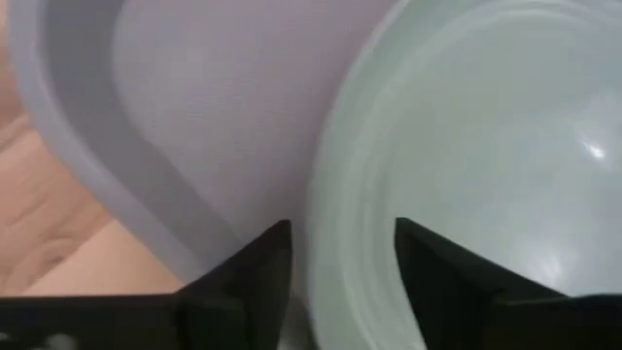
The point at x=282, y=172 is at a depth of 14.3 centimeters.
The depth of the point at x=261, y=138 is 14.0 centimeters.
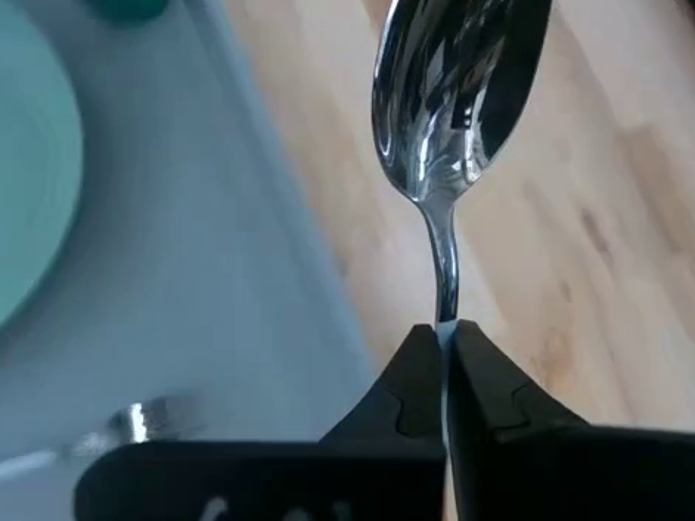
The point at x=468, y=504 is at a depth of 7.4 centimeters.
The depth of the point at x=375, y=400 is 6.9 centimeters.
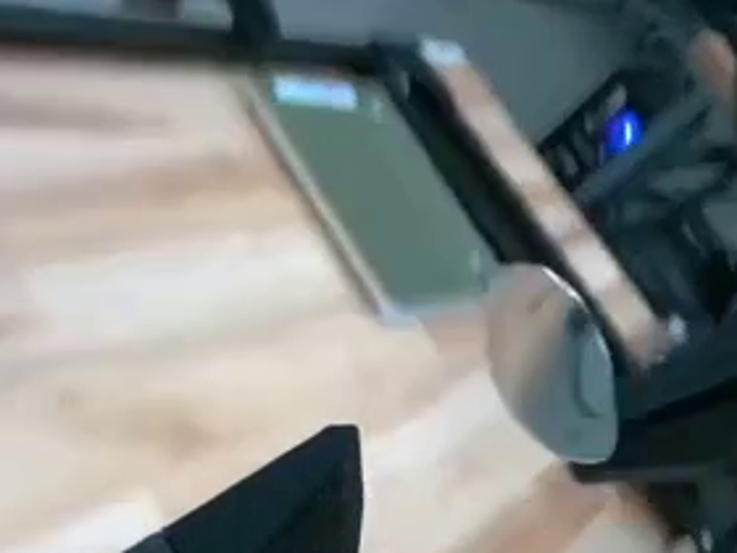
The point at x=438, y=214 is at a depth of 59.2 centimeters.
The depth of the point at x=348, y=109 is 59.9 centimeters.
